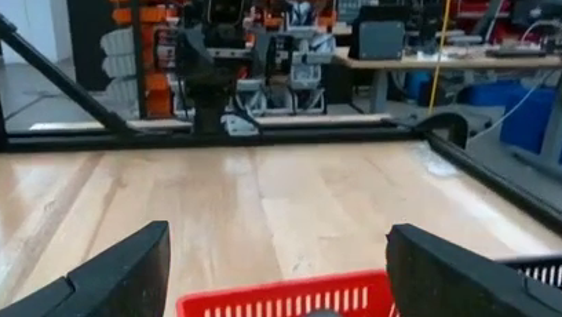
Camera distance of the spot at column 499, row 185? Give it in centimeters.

about 59 centimeters

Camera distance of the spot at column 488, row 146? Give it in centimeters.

about 336 centimeters

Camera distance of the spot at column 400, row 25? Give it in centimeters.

about 226 centimeters

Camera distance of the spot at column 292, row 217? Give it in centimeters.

about 51 centimeters

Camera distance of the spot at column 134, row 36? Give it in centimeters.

about 246 centimeters

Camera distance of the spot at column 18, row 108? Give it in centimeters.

about 385 centimeters

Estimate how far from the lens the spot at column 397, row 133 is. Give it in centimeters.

about 79 centimeters

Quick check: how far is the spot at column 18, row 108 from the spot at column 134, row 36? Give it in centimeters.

about 212 centimeters

